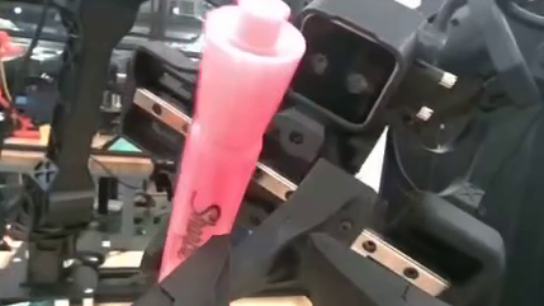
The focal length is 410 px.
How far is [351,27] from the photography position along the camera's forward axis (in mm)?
168

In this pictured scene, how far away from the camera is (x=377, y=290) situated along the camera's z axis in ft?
0.24

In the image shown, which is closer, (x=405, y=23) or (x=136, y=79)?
(x=405, y=23)

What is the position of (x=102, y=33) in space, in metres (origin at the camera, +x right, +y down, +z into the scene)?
(-0.178, -0.125, 0.424)

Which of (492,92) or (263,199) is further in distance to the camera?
(492,92)

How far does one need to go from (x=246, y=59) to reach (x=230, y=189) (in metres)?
0.04

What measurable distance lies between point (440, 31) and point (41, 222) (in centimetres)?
45.4

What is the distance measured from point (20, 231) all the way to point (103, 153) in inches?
47.75

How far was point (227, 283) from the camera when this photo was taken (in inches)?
3.60

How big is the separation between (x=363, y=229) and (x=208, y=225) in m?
0.09

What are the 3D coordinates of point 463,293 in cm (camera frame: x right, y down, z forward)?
(7.7, 5.7, 16.8)

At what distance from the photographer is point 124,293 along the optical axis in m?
0.51

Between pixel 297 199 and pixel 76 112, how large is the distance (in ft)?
1.21

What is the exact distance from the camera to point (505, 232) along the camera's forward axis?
2.21 m

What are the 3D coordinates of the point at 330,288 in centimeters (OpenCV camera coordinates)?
(1.3, 2.9, 8.9)

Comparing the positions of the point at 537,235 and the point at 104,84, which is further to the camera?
the point at 537,235

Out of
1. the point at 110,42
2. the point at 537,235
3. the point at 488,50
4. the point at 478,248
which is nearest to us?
the point at 478,248

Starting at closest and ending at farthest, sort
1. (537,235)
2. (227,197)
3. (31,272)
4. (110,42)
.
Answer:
(227,197) → (110,42) → (31,272) → (537,235)

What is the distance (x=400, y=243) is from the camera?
184mm

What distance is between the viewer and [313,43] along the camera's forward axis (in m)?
0.18

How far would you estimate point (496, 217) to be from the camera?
2.25 meters

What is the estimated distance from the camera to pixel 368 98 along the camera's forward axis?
182mm
